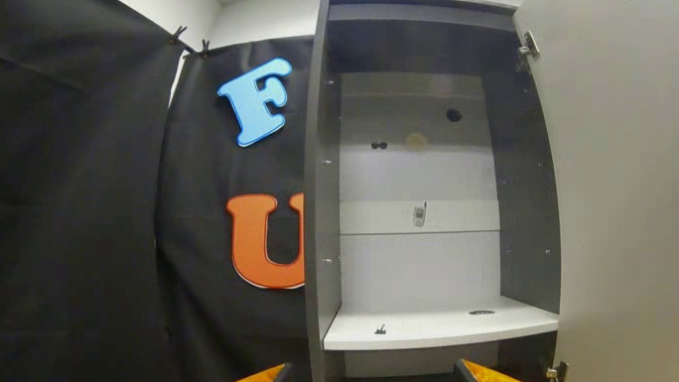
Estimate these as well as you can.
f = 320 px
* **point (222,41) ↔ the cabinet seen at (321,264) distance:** 201.4 centimeters
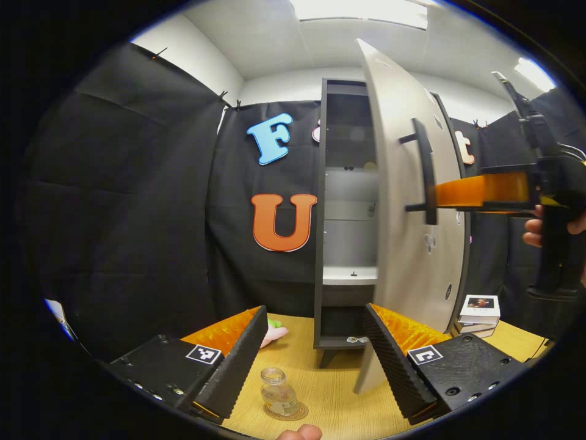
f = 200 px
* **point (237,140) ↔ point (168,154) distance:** 46.2 centimeters
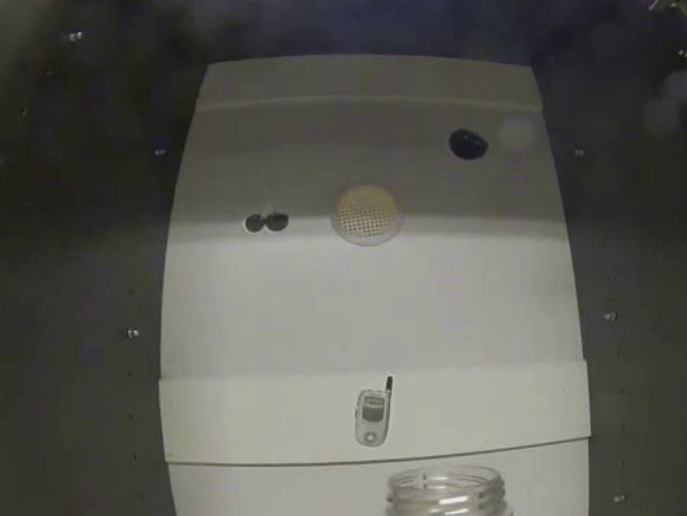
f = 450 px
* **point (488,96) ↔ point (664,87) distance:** 25.2 centimeters
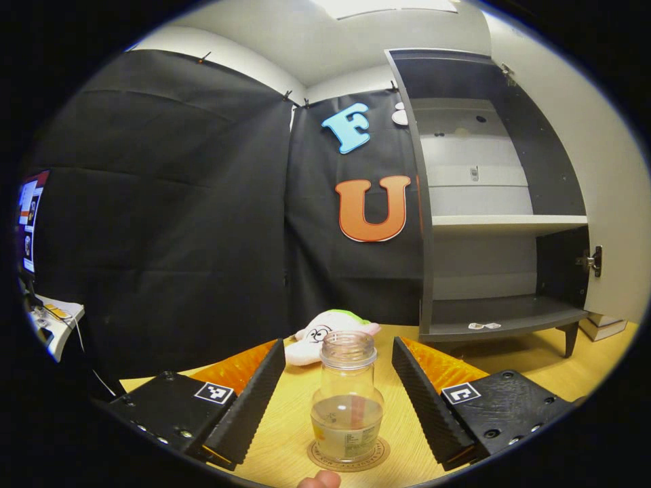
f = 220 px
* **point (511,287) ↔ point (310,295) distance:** 82.6 centimeters
